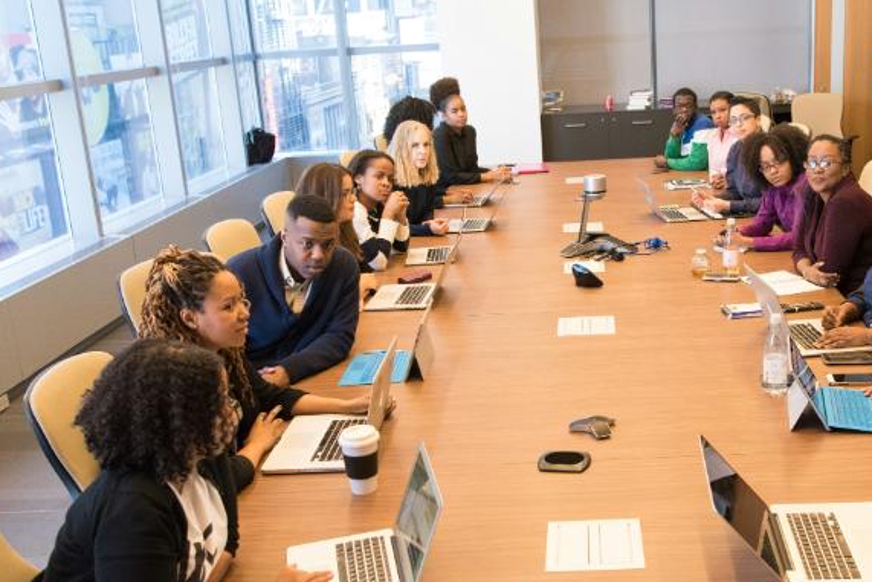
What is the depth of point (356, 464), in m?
2.373
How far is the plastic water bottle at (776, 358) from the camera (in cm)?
289.6
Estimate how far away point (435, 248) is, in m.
4.957
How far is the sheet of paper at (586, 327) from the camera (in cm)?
363.7
